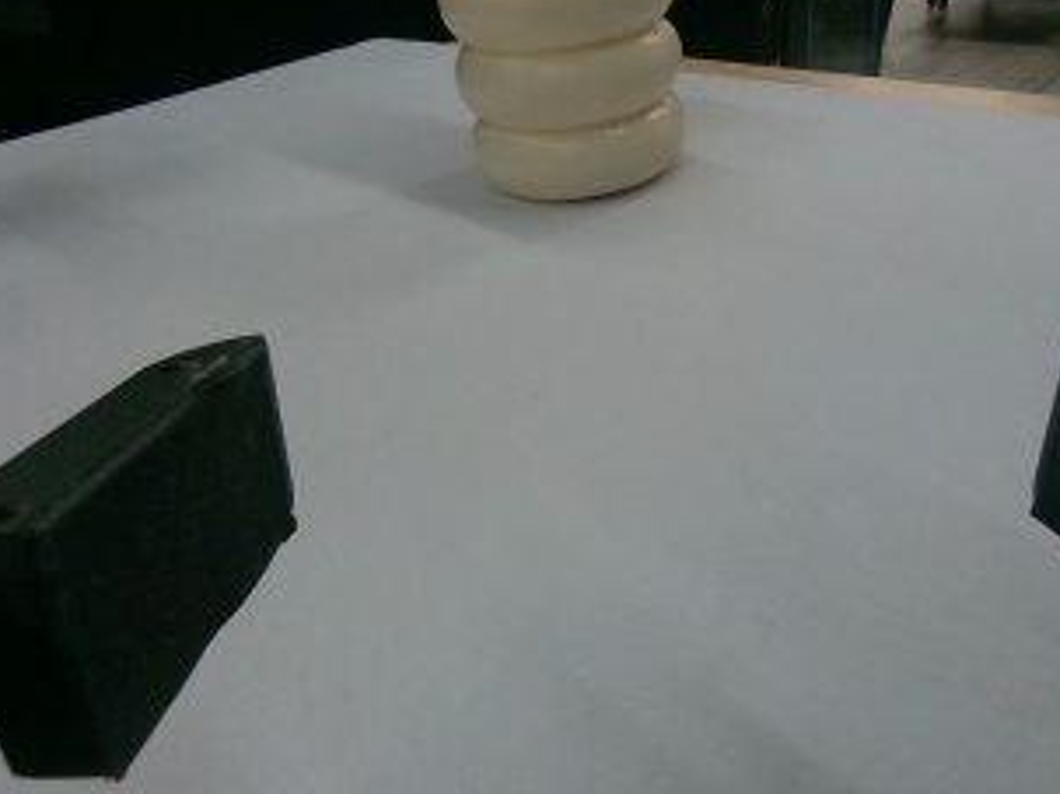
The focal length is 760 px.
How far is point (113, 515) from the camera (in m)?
0.062
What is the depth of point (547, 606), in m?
0.166
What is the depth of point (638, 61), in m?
0.315
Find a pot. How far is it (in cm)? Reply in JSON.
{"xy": [571, 71], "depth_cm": 30.8}
